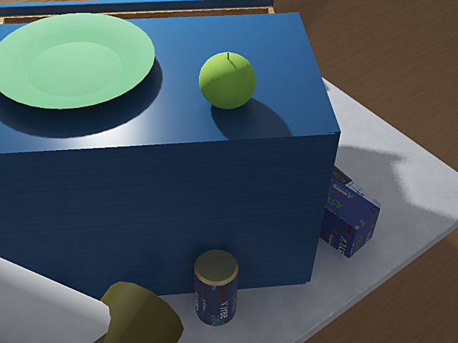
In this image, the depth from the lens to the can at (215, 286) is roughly 0.889 m.
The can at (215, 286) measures 0.063 m across.
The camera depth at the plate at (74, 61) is 0.881 m.
